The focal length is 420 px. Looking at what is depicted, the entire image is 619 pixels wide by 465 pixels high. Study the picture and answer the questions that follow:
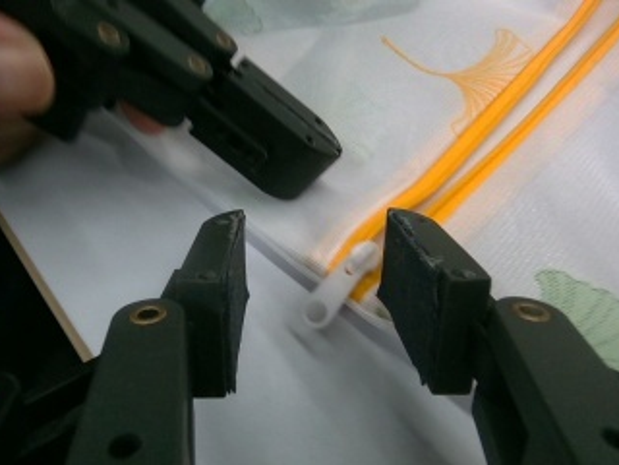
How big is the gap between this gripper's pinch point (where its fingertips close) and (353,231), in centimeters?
1.6

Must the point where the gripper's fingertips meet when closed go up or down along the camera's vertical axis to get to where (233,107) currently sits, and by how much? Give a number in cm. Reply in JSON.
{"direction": "up", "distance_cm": 4.2}

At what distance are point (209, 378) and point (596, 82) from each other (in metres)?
0.160

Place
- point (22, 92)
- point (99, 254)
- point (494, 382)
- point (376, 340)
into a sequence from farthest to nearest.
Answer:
point (99, 254) → point (376, 340) → point (22, 92) → point (494, 382)

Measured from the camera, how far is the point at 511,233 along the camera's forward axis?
0.121 meters

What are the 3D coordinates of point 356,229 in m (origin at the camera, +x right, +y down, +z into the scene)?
(0.014, -0.001, 0.124)

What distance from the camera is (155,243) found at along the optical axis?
133mm

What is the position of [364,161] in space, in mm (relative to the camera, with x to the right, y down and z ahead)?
(18, -23, 140)

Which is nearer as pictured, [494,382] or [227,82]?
[494,382]

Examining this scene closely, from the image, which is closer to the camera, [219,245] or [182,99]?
[219,245]

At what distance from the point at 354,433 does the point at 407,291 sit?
0.039 metres

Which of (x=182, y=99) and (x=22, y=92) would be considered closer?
(x=22, y=92)

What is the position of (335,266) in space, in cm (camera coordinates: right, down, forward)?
(0.7, 0.9, 11.6)

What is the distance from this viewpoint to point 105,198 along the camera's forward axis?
0.475 ft

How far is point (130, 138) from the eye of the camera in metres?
0.159

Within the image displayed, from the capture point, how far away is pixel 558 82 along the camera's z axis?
5.94 inches

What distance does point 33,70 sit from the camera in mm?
88

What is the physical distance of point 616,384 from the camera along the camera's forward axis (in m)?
0.054

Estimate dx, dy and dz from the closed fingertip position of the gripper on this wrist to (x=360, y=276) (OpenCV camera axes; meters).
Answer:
(0.010, 0.005, 0.001)

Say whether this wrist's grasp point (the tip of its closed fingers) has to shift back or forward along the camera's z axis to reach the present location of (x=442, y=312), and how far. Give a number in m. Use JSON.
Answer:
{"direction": "back", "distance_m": 0.044}

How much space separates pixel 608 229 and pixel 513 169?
3.0 cm

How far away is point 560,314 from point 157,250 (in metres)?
0.109

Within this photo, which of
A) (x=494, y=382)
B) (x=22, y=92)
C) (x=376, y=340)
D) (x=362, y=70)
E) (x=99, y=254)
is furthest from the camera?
(x=362, y=70)

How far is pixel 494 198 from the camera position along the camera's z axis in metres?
0.128

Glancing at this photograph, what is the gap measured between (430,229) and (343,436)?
0.052 m

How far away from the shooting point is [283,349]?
0.109 m

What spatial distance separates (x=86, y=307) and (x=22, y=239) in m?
0.041
